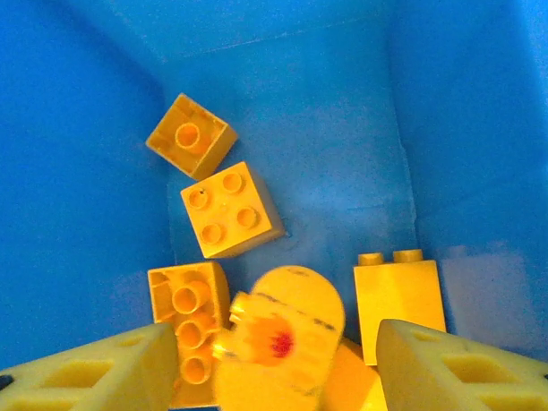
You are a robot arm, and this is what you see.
Question: Given 9cm, is the square brick at (229, 209) nearer the camera than that? True or false?
Answer: False.

Question: Which is more close to camera, the point at (541, 43) or the point at (91, 48)?
Answer: The point at (541, 43).

Question: Looking at this photo, is the point at (201, 54) farther from the camera than the point at (458, 364)? True or false?
Answer: True.

Question: How distant is the square brick at (229, 209) from the point at (541, 43)?
Answer: About 11.0cm.

Question: Work out how far the point at (391, 398) is from the camera's viewpoint.
Answer: About 8.3cm.

